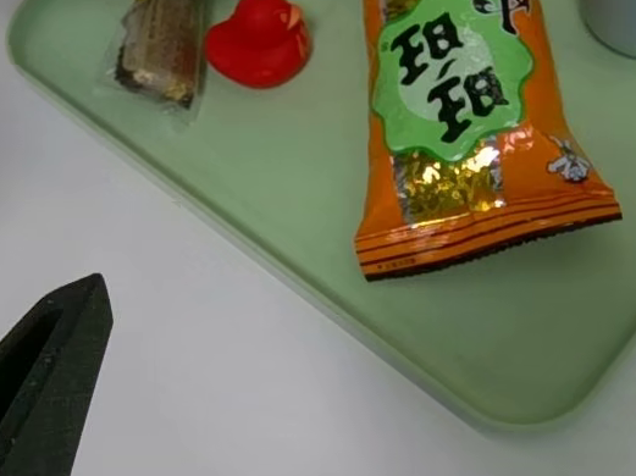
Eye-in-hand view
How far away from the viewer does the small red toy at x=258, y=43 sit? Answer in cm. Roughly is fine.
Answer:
38 centimetres from the camera.
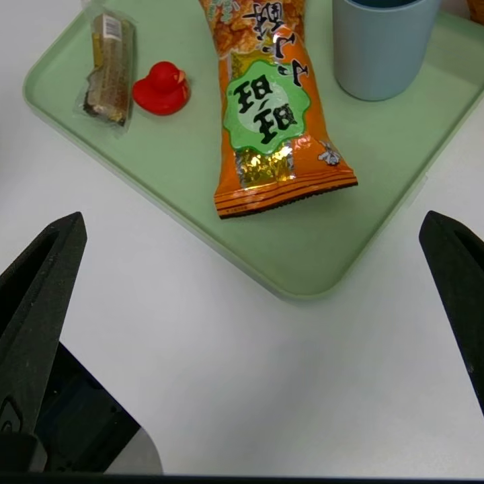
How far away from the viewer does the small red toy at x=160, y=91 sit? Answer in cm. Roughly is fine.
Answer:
38 centimetres from the camera.
